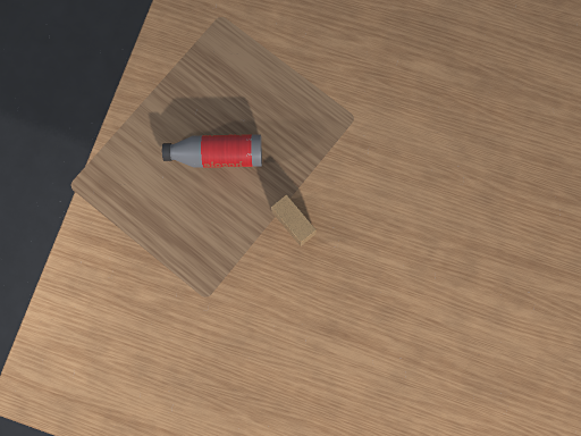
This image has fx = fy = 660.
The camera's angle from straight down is 11 deg.
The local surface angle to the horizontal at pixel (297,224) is 0 deg.
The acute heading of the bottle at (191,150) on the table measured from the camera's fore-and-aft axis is 89 deg.
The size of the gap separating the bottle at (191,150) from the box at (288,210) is 6.7 centimetres.
